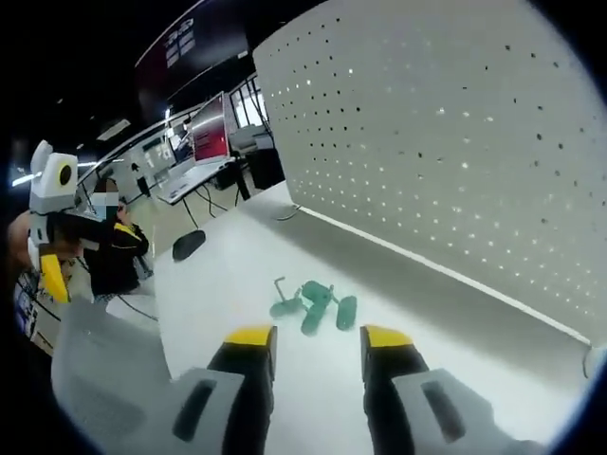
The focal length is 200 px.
The camera depth at the upright white pegboard at [446, 142] is 154 mm.
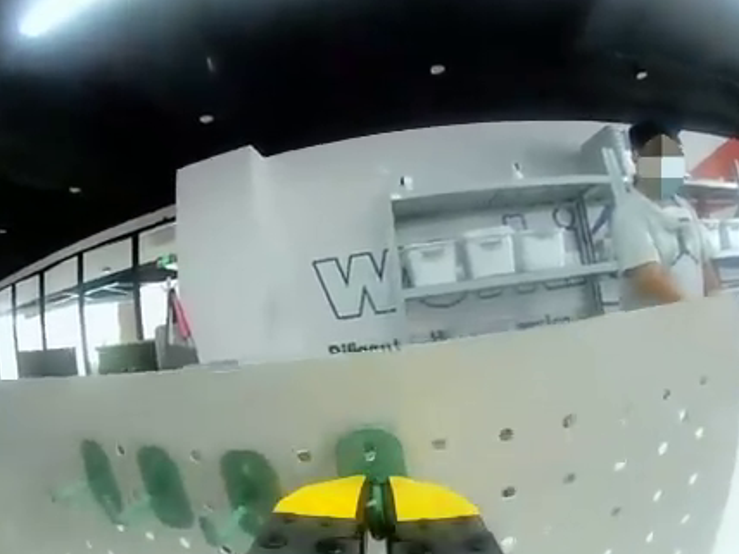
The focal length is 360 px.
The camera depth at the spot at pixel [536, 478] is 116 mm.
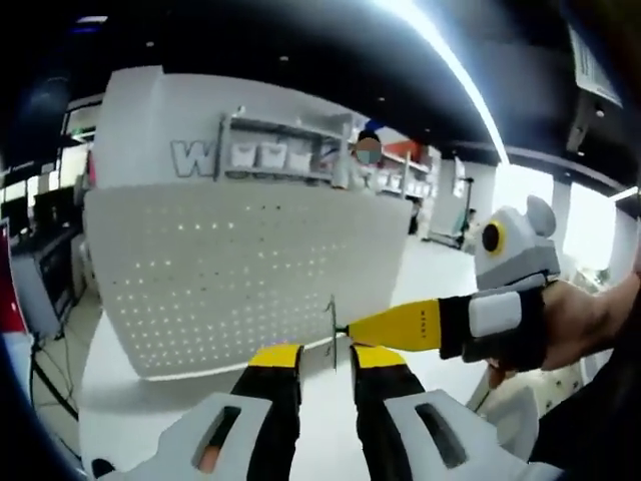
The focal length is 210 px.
The camera depth at the pegboard at [240, 271] is 331 mm.
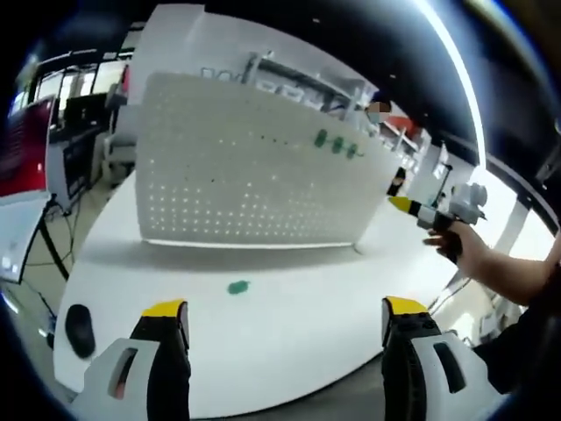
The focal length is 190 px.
The camera depth at the white perforated mounting plate at [254, 167] is 370 mm.
